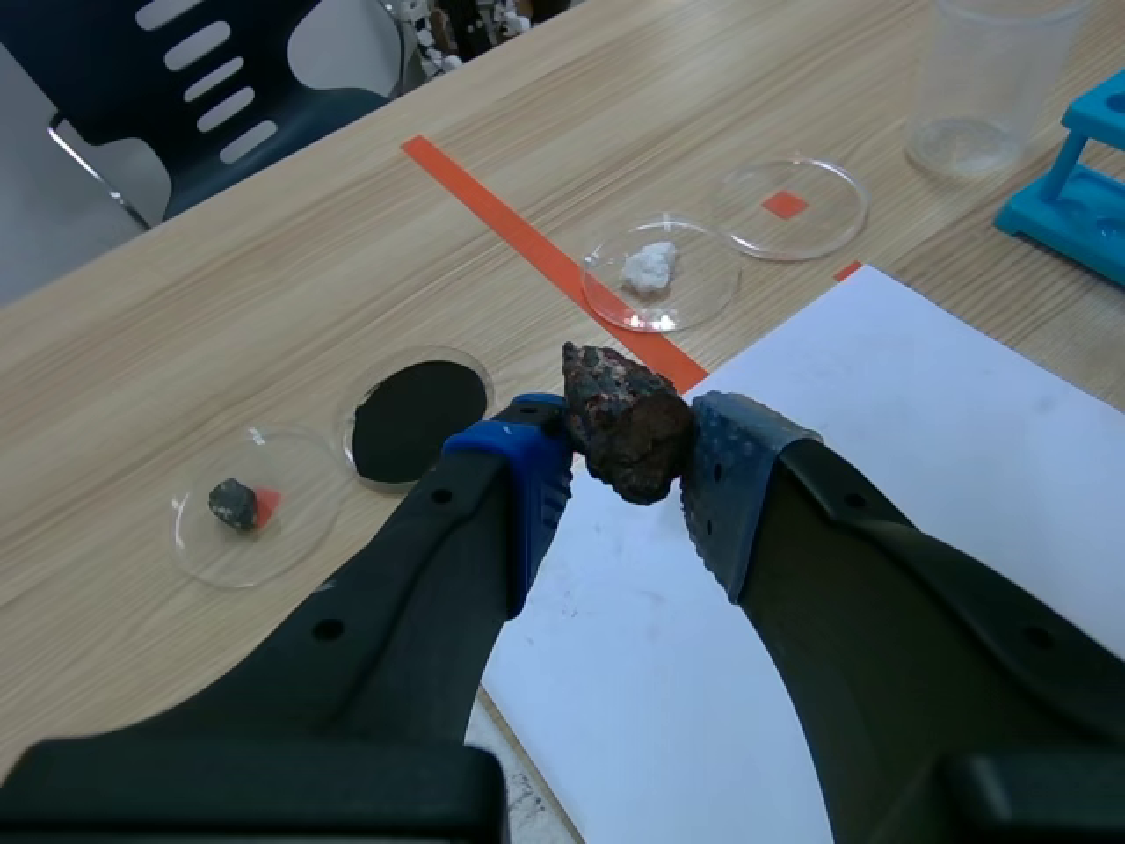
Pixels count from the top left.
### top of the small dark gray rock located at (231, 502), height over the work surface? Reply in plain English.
Measured up from the work surface, the highest point of the small dark gray rock located at (231, 502) is at 0.020 m.

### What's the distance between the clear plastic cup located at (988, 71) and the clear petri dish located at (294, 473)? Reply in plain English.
The Euclidean distance from the clear plastic cup located at (988, 71) to the clear petri dish located at (294, 473) measures 0.429 m.

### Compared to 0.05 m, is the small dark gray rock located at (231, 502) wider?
No

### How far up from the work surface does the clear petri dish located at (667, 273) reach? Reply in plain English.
The clear petri dish located at (667, 273) stands 0.016 m high.

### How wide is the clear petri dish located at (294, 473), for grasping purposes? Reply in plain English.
Measured across, the clear petri dish located at (294, 473) comes to 0.093 m.

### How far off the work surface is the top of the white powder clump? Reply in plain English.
Measured up from the work surface, the highest point of the white powder clump is at 0.016 m.

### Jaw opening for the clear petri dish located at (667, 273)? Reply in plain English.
Edge to edge, the clear petri dish located at (667, 273) spans 0.092 m.

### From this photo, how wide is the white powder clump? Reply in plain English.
The width across the white powder clump works out to 0.029 m.

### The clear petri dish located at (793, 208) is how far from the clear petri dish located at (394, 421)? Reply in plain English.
A straight line from the clear petri dish located at (394, 421) to the clear petri dish located at (793, 208) would be 0.272 m long.

